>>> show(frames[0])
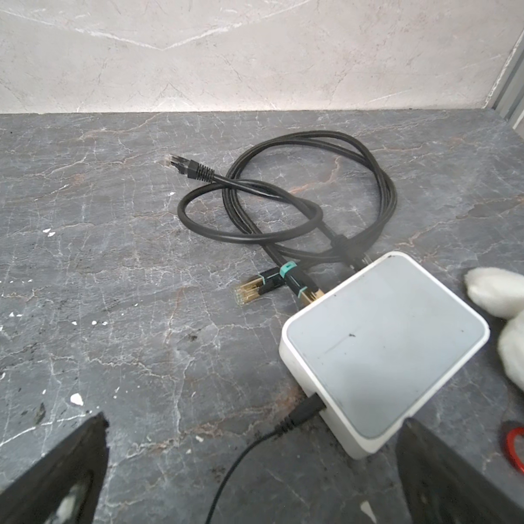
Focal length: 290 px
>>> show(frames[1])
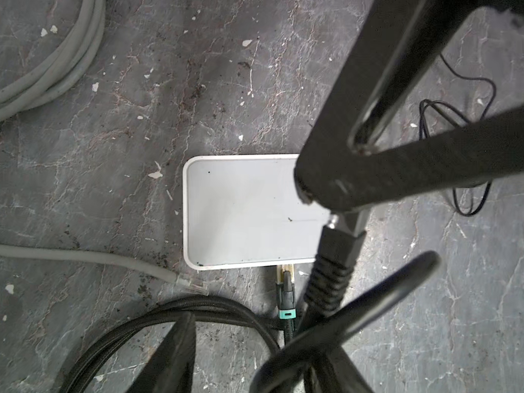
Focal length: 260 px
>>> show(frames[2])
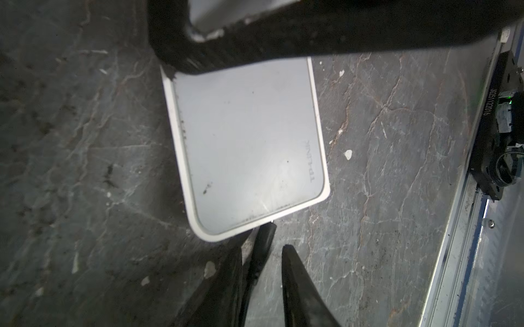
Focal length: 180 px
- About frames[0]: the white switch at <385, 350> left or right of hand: right
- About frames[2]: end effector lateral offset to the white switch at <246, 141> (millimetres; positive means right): -6
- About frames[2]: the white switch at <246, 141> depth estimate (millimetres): 80
